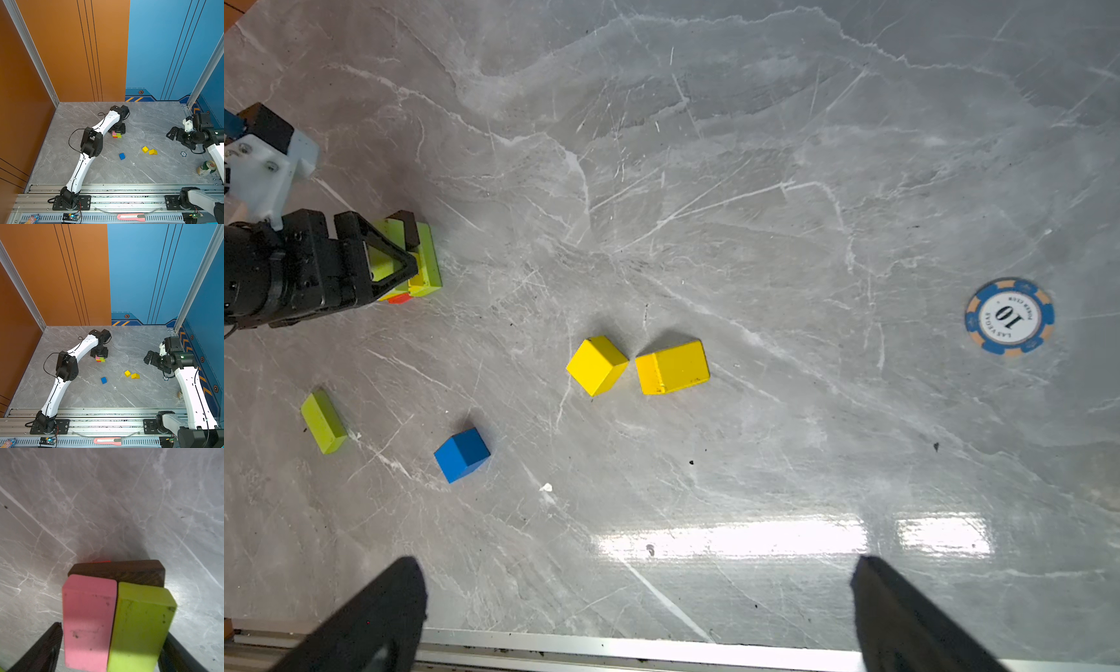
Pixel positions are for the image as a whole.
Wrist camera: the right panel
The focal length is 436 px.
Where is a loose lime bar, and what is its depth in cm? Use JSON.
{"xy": [323, 422], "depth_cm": 48.0}
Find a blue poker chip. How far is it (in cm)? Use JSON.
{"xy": [1009, 316], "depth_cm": 24.6}
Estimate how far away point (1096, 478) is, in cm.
23.5
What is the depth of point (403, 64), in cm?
43.1
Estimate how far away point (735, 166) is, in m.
0.306
